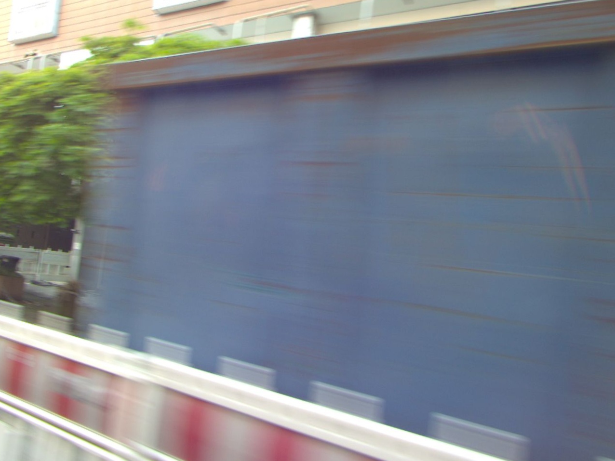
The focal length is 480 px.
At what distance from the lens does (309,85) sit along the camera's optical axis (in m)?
1.50

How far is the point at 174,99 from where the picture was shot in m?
2.01

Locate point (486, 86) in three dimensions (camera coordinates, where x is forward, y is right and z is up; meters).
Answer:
(1.36, 0.47, 0.37)

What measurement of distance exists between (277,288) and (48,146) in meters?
4.66

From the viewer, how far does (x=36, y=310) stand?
9.32 m

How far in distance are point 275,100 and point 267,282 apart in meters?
0.64

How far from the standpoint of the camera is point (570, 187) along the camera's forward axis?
1.45 meters

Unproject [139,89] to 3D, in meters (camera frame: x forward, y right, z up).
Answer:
(2.05, -0.73, 0.58)

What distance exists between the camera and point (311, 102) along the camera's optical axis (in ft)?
5.00

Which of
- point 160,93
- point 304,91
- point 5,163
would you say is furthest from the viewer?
point 5,163

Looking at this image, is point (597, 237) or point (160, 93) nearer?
point (597, 237)

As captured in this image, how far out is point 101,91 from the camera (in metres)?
2.09

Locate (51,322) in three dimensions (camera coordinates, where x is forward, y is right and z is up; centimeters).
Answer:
(831, -473, -162)

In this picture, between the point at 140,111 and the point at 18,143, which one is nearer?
the point at 140,111

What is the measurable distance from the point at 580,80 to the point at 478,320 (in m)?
0.68

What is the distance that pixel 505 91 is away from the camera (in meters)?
1.37

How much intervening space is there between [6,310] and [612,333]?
10274 mm

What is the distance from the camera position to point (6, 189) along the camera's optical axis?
671cm

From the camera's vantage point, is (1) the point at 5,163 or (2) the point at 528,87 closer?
(2) the point at 528,87

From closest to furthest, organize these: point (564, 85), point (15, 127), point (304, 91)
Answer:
1. point (564, 85)
2. point (304, 91)
3. point (15, 127)

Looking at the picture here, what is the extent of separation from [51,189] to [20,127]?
3.14 feet

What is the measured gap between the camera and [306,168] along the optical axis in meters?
1.76

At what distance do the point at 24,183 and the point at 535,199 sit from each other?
19.0 feet
